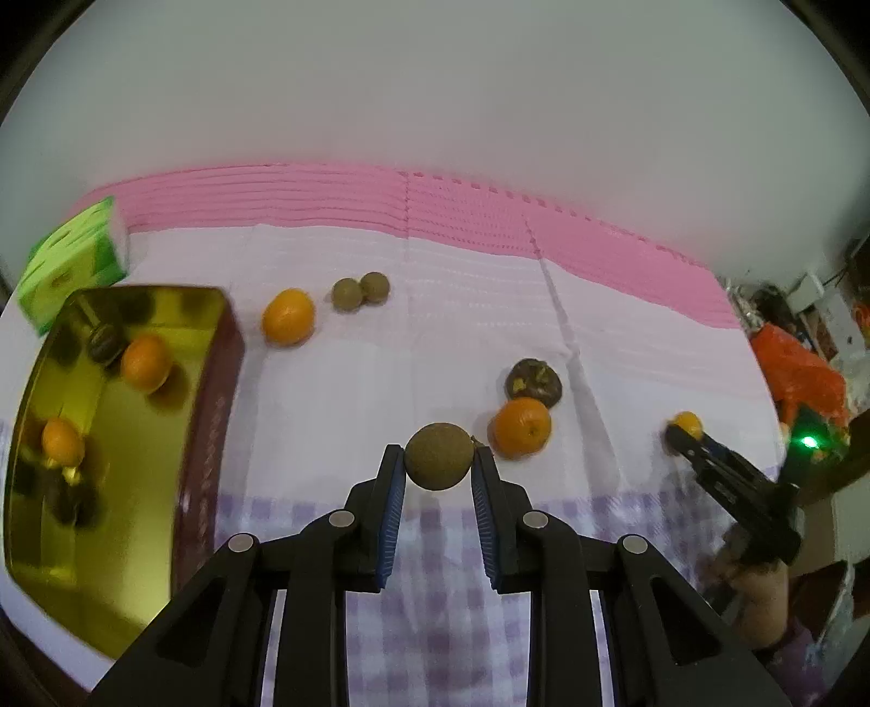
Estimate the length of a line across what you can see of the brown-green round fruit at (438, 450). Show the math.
Real size ≈ 2.5 cm
Edges: (432, 490), (444, 422)
Apparent size = sqrt((444 - 432)^2 + (490 - 422)^2) = 69 px
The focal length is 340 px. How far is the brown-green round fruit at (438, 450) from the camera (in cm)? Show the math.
Distance from the camera = focal length * real size / apparent size = 340 * 2.5 / 69 = 12.3 cm
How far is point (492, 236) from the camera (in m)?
0.35
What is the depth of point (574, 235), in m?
0.40
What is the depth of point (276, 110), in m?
0.28
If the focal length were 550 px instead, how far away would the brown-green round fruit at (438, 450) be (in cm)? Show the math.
Distance from the camera = focal length * real size / apparent size = 550 * 2.5 / 69 = 19.9 cm
